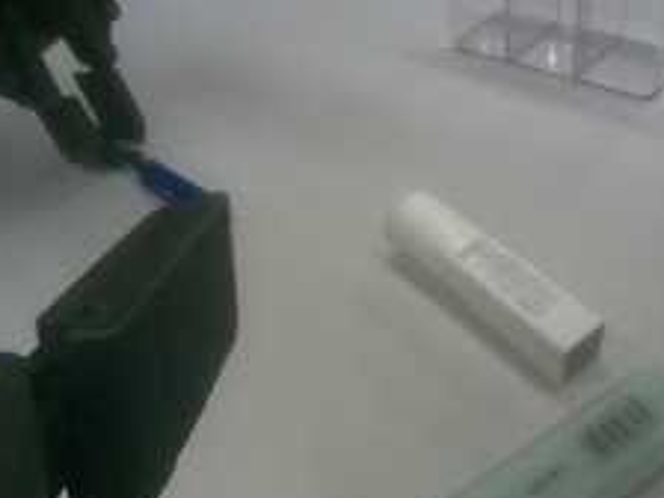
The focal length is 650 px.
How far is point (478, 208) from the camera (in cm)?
27.7
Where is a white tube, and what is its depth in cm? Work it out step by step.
Position in the image: (493, 283)
Edges: (393, 213), (588, 357)
Span in pixels = sqrt((588 - 393)**2 + (357 - 213)**2) = 242 px
Real span ~ 8.7 cm
Depth = focal length * real span / span in pixels = 650 * 8.7 / 242 = 23.4 cm
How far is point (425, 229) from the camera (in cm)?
23.7
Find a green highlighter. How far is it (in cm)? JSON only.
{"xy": [561, 460], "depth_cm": 17.0}
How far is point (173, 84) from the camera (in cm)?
39.3
